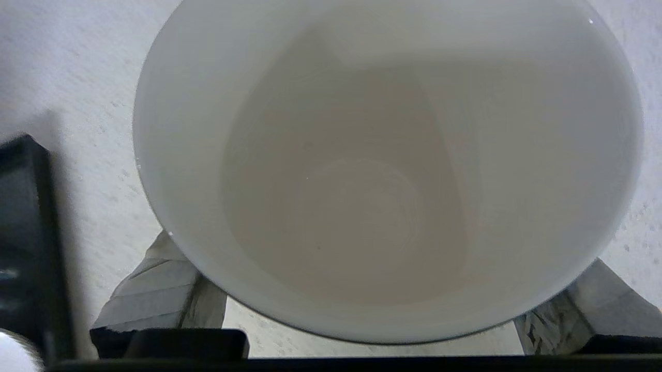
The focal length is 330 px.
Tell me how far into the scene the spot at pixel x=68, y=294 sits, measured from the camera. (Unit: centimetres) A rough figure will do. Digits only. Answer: 20
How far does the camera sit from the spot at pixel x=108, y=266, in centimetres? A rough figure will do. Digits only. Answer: 20
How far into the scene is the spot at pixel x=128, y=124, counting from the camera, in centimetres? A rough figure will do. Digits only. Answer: 23
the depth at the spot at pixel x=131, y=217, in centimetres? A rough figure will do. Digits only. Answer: 21
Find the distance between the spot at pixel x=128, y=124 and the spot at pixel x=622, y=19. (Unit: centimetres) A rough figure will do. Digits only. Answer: 35
